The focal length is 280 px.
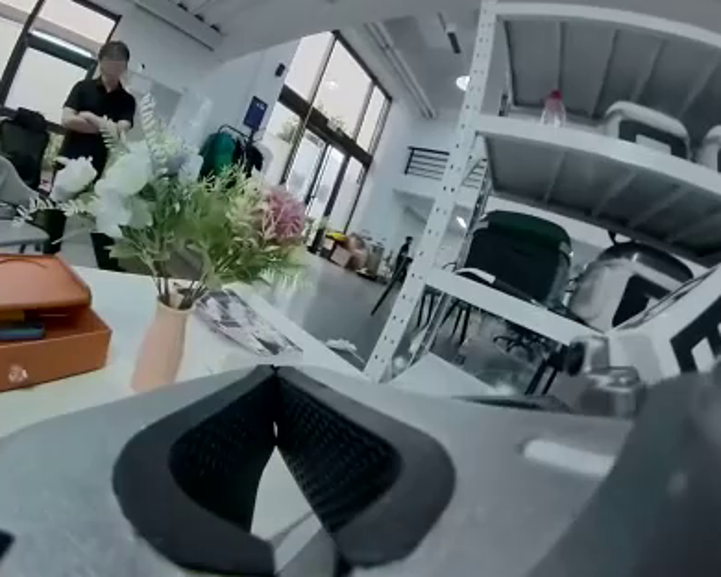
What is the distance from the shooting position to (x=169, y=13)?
157.7 cm

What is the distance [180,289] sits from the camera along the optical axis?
263 millimetres

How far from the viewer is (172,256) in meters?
0.23

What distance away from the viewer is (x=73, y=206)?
0.481 feet

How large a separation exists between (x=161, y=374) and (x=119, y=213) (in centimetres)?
19.8

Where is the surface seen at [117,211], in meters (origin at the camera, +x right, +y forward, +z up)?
(-0.194, 0.163, 0.057)

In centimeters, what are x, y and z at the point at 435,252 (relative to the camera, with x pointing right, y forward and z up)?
(18.6, 71.1, 8.5)

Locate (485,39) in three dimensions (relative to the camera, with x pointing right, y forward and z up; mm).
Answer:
(418, 627, 676)

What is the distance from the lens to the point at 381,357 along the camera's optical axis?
2.504 ft

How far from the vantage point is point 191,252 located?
0.25 m

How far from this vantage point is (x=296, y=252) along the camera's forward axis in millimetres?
303

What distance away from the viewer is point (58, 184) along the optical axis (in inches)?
5.41

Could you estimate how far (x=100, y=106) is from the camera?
935mm

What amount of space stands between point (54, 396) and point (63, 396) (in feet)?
0.03
